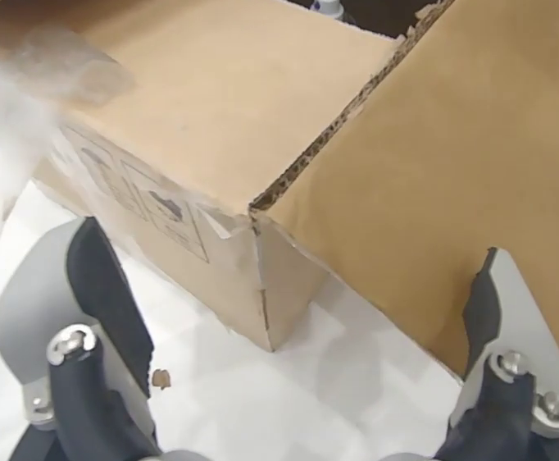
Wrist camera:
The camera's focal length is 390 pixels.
Tell me how far into the scene the spot at pixel (363, 195) sits, measured from the camera. Answer in centimeters.
Approx. 13.2 cm
What's the camera's distance to the spot at pixel (240, 239)? Answer in centimeters.
Approx. 13.5 cm
Checking: how far is the spot at pixel (274, 198) from the spot at pixel (474, 184)? Answer in centimeters.
Approx. 8.0 cm
